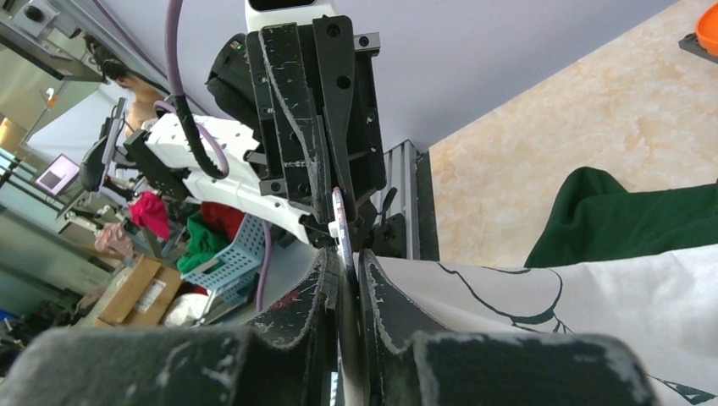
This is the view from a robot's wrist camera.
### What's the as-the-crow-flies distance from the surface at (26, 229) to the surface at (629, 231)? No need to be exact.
5.6 m.

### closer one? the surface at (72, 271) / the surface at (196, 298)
The surface at (196, 298).

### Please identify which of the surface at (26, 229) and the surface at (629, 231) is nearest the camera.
The surface at (629, 231).

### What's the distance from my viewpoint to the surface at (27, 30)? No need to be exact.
0.6 m.

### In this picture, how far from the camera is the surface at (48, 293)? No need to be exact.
4.5 m.

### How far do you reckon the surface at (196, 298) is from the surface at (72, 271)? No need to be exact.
4.4 m.

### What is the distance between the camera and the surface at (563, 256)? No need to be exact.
0.4 m.

